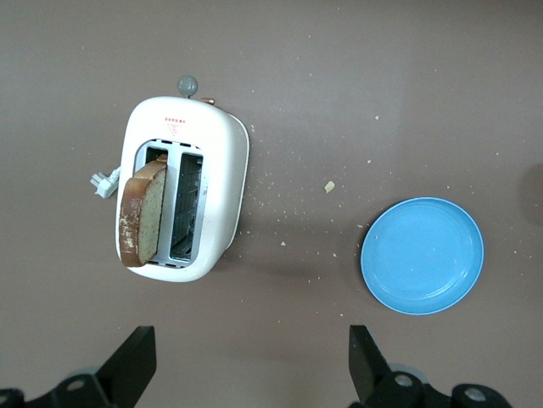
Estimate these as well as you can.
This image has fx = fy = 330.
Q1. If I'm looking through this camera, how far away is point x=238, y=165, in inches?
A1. 17.5 inches.

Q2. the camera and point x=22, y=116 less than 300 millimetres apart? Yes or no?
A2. No.

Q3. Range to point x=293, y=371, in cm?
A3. 59.3 centimetres.

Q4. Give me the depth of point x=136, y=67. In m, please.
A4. 0.513 metres.

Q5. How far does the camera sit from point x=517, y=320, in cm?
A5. 56.6 centimetres.

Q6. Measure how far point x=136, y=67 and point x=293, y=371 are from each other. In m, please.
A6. 0.580 metres.

